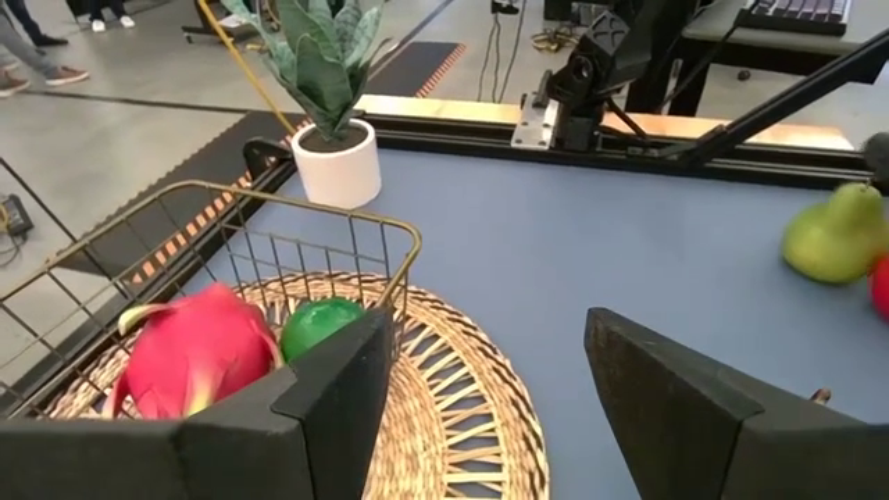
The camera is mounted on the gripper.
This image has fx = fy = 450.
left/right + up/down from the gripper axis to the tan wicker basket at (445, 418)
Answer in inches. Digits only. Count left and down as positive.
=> (0.5, 6.4)
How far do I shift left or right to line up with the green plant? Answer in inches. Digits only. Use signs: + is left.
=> 5.1
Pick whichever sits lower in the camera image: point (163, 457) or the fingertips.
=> point (163, 457)
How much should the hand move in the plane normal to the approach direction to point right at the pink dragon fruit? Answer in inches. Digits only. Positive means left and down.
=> (6.4, 3.6)
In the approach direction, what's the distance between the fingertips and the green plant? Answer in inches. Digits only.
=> 14.2
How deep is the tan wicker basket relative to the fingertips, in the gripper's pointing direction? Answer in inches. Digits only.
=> 6.4
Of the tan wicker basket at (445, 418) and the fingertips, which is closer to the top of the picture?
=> the fingertips
